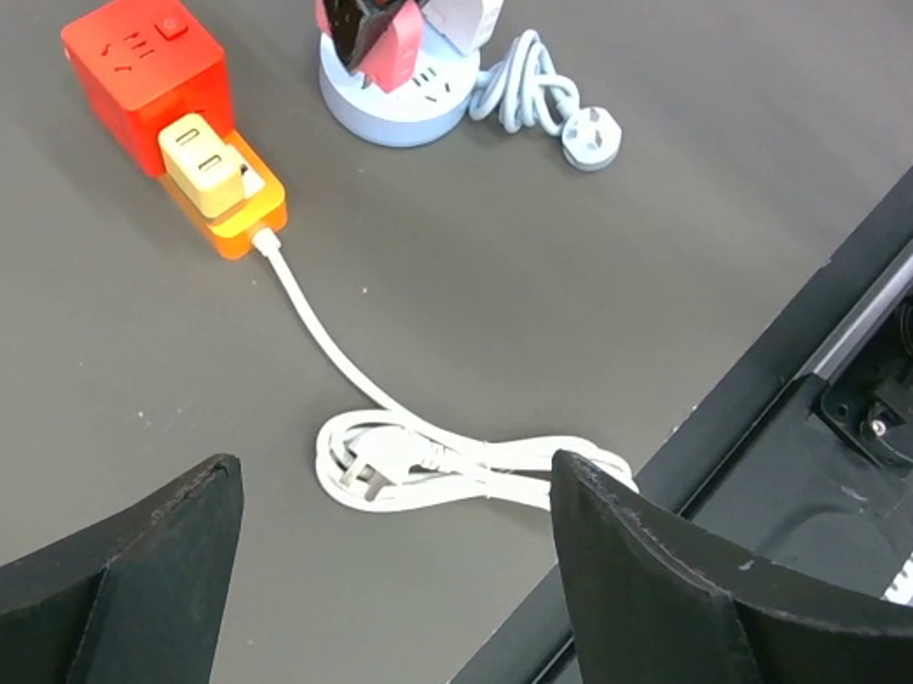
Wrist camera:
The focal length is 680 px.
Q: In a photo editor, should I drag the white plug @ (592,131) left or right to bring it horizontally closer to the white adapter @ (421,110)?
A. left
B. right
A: A.
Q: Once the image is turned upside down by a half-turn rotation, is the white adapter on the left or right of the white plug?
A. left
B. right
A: B.
